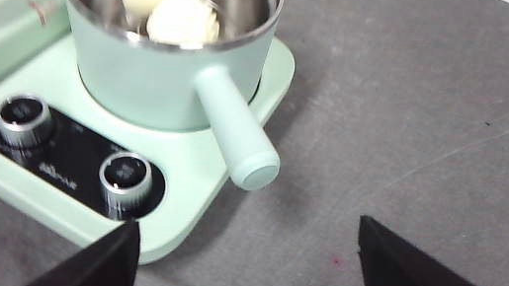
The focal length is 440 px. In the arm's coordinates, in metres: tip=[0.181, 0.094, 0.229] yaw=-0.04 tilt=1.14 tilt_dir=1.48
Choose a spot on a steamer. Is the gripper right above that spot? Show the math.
Steamer: at (137, 83)
Going straight down, the gripper lands: below the picture
Offset right in the picture ~ -0.066 m
Offset up in the picture ~ 0.168 m
Picture right, in the arm's axes = (cos(yaw), sin(yaw)) = (cos(-0.04), sin(-0.04)) = (0.999, -0.040)
Picture up, in the arm's axes = (-sin(yaw), cos(yaw)) = (0.040, 0.999)
Move = offset right * picture right + offset up * picture up = -0.066 * (0.999, -0.040) + 0.168 * (0.040, 0.999) = (-0.059, 0.170) m
Goal = tip + move = (0.181, 0.094) + (-0.059, 0.170) = (0.122, 0.264) m
Distance to move = sqrt((-0.059)**2 + 0.170**2) = 0.180 m
Lined up (within 0.02 m)? 0.180 >= 0.02, so no
